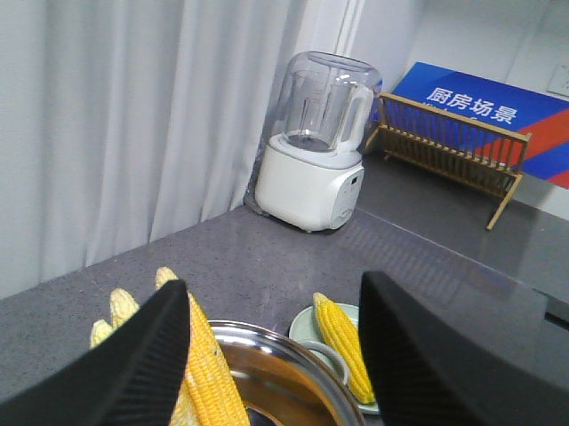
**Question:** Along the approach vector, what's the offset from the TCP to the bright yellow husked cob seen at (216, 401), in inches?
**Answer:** Around 8.1 inches.

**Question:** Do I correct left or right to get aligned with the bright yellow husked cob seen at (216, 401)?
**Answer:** Left.

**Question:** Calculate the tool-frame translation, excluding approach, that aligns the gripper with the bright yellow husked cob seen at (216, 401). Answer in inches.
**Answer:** 1.9 inches to the left and 10.0 inches down.

